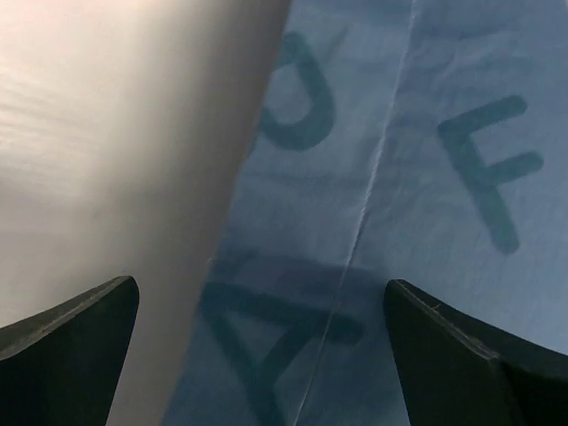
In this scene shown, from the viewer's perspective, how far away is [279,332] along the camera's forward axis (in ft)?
0.50

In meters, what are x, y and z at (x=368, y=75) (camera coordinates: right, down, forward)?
(0.034, -0.054, 0.173)

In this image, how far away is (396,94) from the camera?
0.568 feet

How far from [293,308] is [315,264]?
1.8 cm

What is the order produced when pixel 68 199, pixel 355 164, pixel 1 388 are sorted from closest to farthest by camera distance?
pixel 1 388
pixel 355 164
pixel 68 199

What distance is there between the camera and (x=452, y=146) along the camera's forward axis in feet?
0.56

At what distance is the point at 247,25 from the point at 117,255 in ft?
0.52

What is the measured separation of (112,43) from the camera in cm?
21.4

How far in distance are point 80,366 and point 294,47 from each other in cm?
13.8

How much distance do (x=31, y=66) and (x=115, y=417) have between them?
19.1 centimetres

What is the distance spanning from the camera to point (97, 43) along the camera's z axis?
8.21 inches

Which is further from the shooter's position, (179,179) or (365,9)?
(179,179)

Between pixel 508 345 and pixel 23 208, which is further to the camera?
pixel 23 208

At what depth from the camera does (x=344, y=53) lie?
17.4 cm

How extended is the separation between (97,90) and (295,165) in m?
0.12

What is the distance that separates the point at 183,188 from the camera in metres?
0.25

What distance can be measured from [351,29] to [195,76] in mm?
106

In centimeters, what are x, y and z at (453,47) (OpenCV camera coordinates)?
(7.0, -6.9, 18.2)

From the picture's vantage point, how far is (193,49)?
0.24 metres

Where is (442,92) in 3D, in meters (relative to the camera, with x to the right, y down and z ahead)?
(0.064, -0.049, 0.177)

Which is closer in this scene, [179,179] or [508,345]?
[508,345]

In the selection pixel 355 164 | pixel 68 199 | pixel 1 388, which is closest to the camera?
pixel 1 388

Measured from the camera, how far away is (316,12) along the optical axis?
7.02 inches
